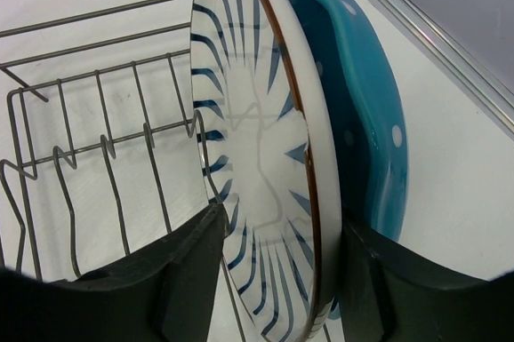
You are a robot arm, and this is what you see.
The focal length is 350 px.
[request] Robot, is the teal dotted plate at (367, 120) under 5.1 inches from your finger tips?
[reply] yes
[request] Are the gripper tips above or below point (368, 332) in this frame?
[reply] above
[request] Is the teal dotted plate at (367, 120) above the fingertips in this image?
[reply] yes
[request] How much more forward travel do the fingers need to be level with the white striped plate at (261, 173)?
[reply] 3.2 centimeters
